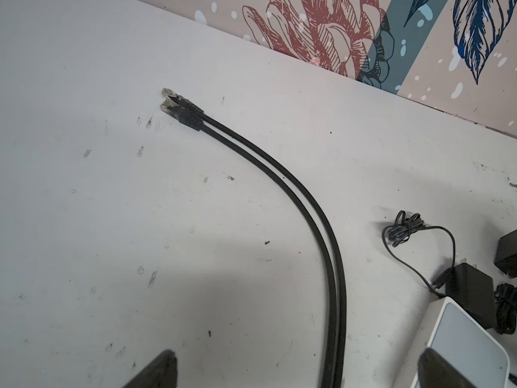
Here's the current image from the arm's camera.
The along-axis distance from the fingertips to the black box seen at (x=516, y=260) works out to 0.17 m.
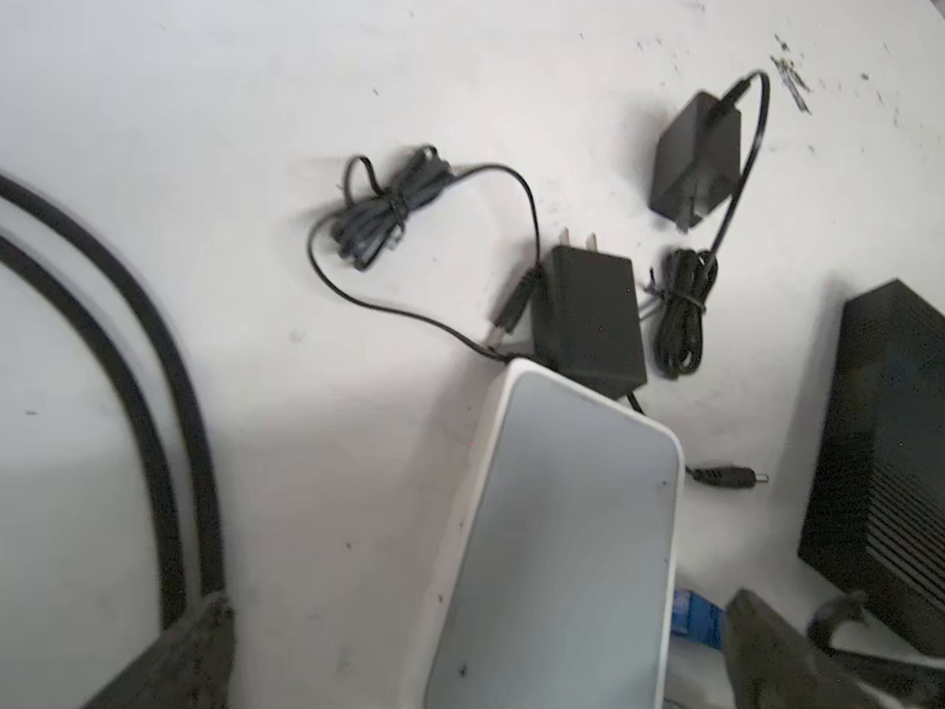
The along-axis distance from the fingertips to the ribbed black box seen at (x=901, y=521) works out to 0.08 m.
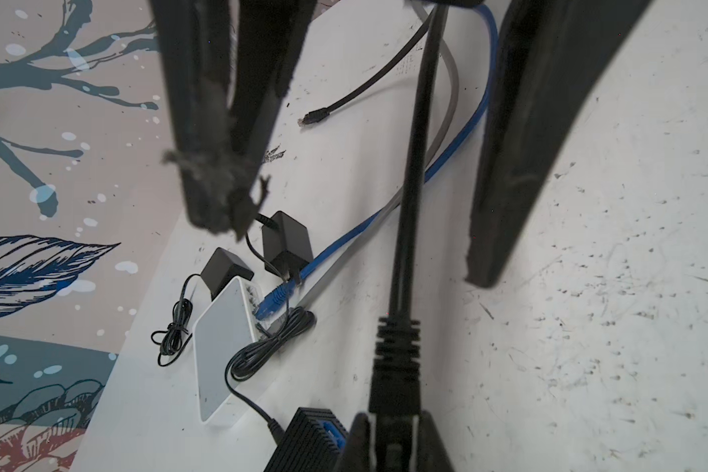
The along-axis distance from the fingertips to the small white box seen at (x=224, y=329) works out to 0.16 m.
